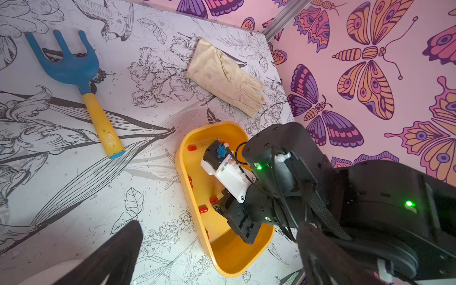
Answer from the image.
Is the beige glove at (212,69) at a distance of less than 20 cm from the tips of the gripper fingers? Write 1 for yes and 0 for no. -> 0
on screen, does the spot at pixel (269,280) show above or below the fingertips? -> The spot at pixel (269,280) appears below the fingertips in the image.
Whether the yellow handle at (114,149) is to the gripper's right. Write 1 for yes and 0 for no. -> 0
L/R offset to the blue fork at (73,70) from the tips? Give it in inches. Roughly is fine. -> 9 in left, approximately.
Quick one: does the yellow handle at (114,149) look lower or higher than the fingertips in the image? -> The yellow handle at (114,149) is higher in the image.
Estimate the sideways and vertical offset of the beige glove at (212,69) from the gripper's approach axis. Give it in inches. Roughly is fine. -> Move the gripper 1 in left and 2 in up.
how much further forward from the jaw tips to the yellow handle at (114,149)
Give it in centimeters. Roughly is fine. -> Something like 15 cm.
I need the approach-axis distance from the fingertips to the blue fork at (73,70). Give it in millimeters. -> 204 mm forward.
